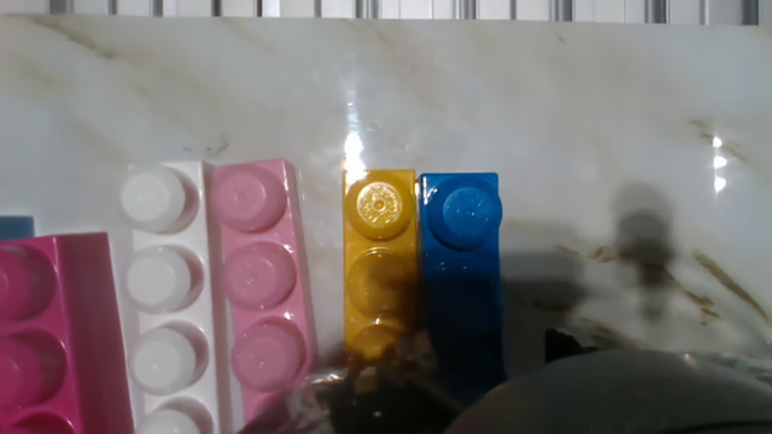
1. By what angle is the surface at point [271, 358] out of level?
About 4°
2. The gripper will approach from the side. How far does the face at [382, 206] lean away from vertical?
About 88°
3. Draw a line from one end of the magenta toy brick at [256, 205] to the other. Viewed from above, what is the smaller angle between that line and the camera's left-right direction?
About 82°
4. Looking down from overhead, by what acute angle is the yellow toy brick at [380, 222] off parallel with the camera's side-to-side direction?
About 90°
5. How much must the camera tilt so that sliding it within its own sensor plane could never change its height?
About 2°
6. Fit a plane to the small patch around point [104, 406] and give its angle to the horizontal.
About 86°
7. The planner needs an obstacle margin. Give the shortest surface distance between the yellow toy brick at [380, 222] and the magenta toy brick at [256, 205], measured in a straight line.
About 13 mm
